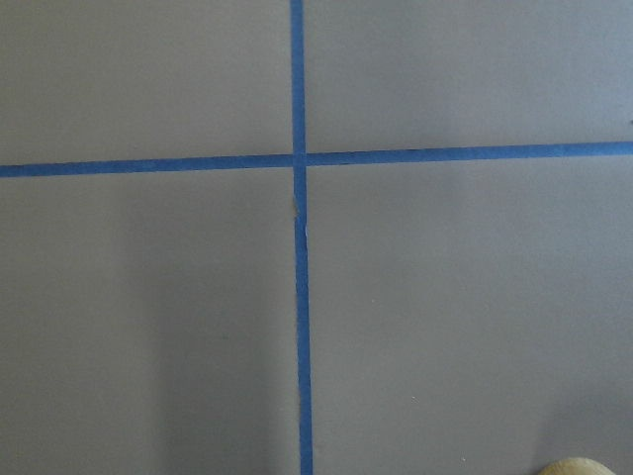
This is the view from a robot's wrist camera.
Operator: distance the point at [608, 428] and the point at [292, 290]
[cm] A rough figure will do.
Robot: 27 cm
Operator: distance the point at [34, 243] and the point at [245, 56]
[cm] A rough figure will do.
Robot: 23 cm
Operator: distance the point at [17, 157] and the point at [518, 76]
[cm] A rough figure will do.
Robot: 40 cm
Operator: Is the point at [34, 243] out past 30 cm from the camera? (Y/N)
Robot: Y
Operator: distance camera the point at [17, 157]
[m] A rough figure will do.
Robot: 0.37 m
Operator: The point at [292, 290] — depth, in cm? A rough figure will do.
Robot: 36 cm
